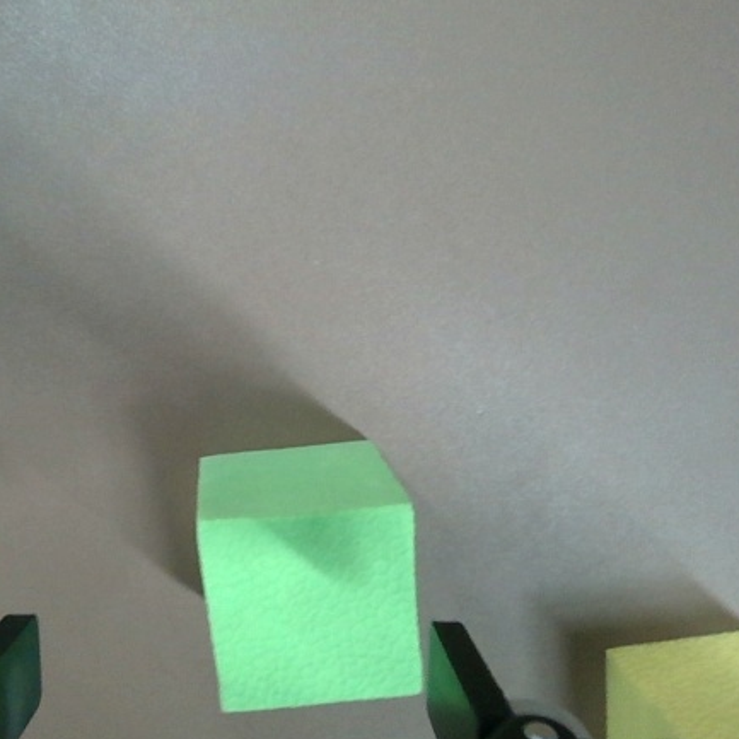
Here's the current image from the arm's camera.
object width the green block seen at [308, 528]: 5.7 centimeters
